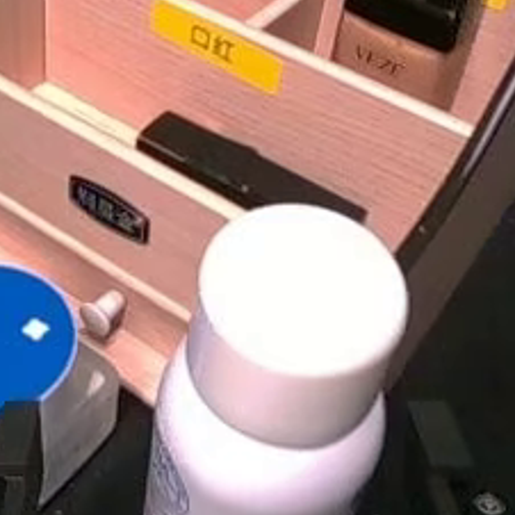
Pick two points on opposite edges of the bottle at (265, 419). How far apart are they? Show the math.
Physical size ~ 4.0 cm
Endpoints: (159, 399), (380, 441)
Size in the image = sqrt((380 - 159)**2 + (441 - 399)**2) = 225 px
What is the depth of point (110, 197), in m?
0.26
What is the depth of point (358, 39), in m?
0.29
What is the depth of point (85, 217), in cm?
27.7
